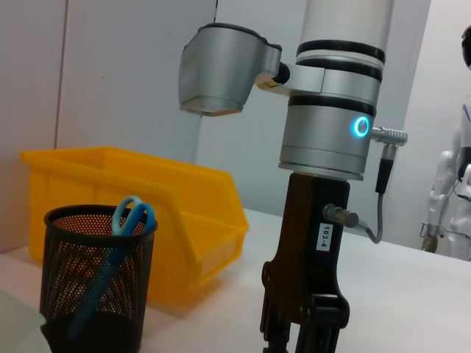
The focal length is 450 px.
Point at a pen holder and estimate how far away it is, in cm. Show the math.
Location: (89, 261)
Opposite edges: (42, 277), (148, 283)
Size in the image = √((148 - 42)² + (283 - 277)²) = 106 px
Actual size ≈ 7.6 cm
Distance from the camera = focal length · actual size / size in the image = 450 · 7.6 / 106 = 32.3 cm
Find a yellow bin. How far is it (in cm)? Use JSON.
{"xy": [200, 234], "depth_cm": 54.2}
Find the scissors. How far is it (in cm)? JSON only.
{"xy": [115, 255], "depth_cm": 31.5}
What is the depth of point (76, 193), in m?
0.456
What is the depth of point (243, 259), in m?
0.600
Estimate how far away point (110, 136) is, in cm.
64.9
